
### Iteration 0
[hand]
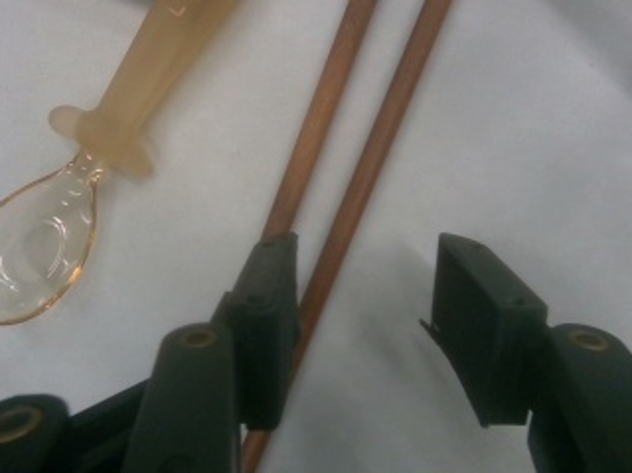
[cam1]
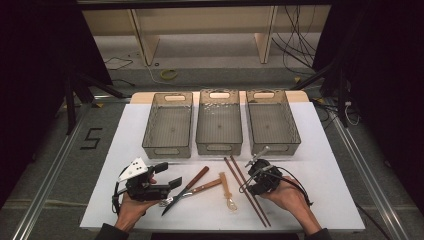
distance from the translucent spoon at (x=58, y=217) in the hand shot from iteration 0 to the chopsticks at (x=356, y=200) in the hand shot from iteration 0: 9 cm

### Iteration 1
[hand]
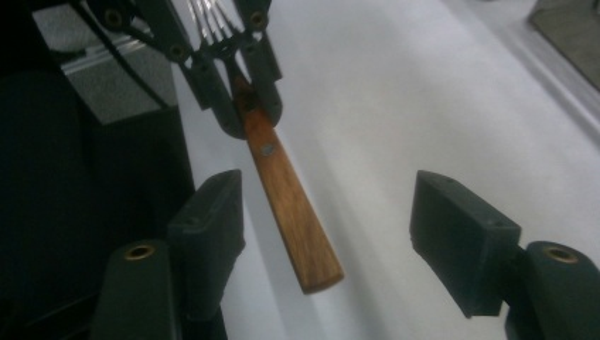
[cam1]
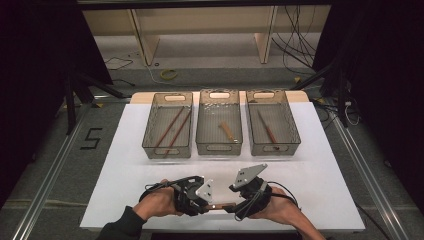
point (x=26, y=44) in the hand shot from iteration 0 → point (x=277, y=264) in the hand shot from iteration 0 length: 11 cm
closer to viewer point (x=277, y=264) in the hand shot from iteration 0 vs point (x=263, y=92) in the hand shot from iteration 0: Point (x=277, y=264) in the hand shot from iteration 0
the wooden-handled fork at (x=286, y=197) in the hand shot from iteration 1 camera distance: 12 cm
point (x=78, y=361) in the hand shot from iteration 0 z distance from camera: 12 cm
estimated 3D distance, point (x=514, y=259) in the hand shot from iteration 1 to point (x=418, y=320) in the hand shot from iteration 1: 9 cm
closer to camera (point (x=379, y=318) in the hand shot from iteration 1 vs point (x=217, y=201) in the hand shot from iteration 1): Point (x=217, y=201) in the hand shot from iteration 1
